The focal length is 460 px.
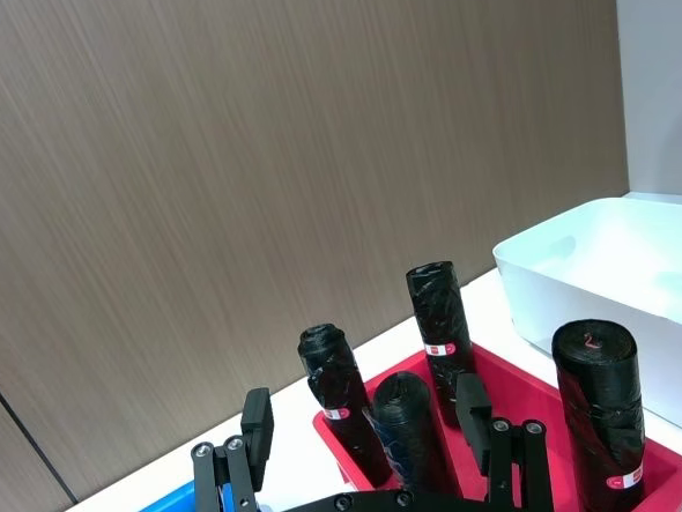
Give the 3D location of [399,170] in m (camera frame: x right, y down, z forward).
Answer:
(0.080, -0.117, 0.623)

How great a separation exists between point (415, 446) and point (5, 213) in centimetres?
43.3

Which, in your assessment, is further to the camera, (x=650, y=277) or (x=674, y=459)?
(x=650, y=277)

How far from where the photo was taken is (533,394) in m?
0.384

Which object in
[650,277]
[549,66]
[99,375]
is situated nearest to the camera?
[99,375]

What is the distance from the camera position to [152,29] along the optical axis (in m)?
0.461

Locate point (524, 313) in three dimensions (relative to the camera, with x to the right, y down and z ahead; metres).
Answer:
(0.207, 0.065, 0.513)

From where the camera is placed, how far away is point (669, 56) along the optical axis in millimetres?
699

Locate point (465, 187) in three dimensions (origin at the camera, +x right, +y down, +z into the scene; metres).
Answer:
(0.186, -0.102, 0.679)

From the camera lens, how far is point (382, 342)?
0.641 metres

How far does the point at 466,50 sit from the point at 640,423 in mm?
534

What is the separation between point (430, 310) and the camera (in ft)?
1.335

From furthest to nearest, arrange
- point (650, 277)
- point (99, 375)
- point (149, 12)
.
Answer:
point (650, 277) > point (99, 375) > point (149, 12)

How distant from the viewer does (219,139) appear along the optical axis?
511 millimetres

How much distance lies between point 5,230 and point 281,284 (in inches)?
11.52

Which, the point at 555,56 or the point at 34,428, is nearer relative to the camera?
the point at 34,428

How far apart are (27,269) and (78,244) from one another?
5.2cm

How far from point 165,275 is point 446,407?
13.05 inches

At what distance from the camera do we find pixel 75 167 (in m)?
0.455

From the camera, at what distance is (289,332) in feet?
1.955

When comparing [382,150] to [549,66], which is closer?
[382,150]

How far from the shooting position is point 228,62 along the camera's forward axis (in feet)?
1.638

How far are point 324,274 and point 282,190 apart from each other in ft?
0.409
